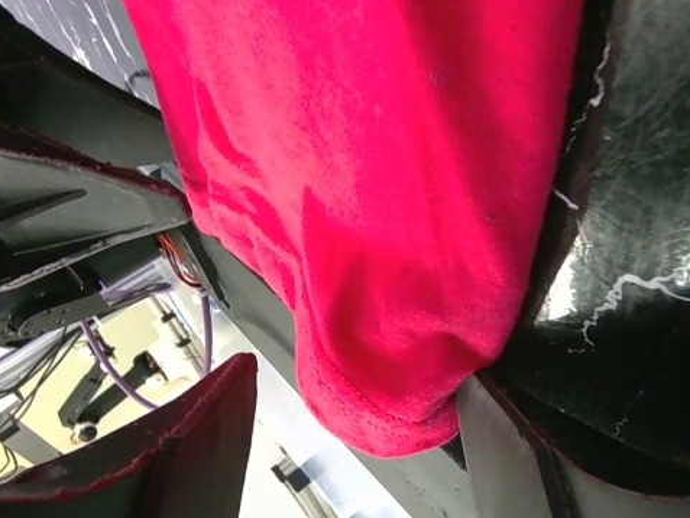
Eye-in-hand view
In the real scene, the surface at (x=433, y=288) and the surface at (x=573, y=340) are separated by 0.029 m, point to point.
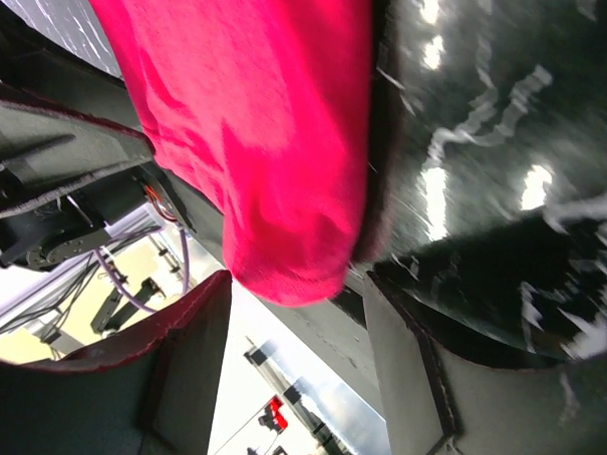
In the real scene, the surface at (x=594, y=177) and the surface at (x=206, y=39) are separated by 0.103 m, point to point.
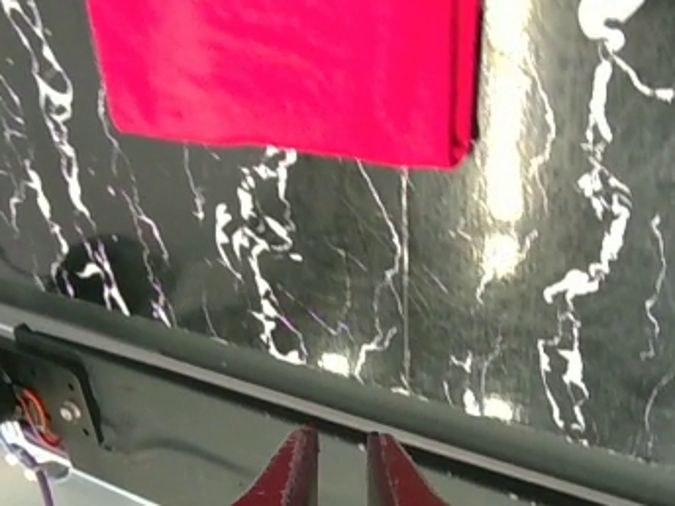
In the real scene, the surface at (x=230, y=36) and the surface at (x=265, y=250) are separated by 0.108 m, point to point.
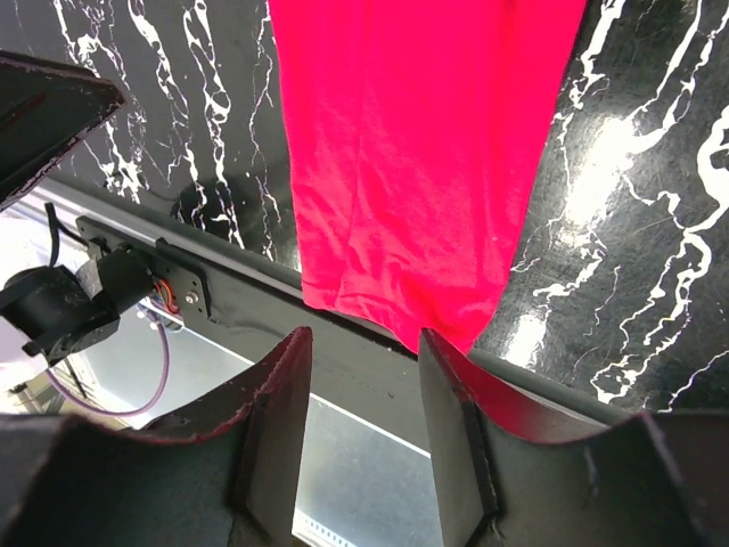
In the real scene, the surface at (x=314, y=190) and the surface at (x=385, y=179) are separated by 0.067 m, point to point.
